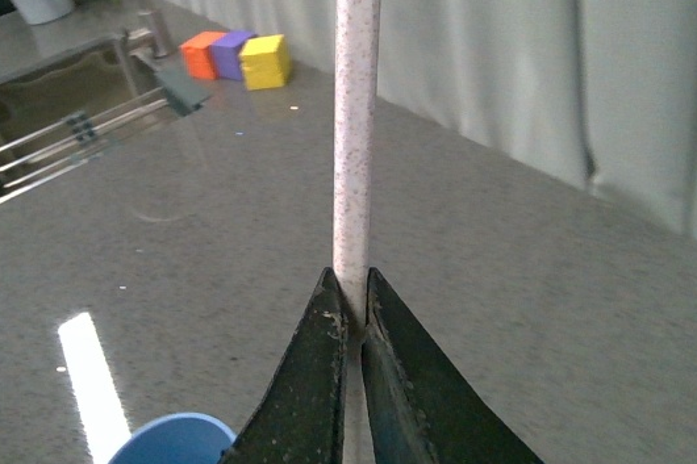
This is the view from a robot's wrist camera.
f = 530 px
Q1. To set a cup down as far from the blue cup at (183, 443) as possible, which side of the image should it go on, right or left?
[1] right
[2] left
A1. 1

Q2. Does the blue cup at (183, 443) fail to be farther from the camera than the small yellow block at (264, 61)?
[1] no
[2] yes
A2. 2

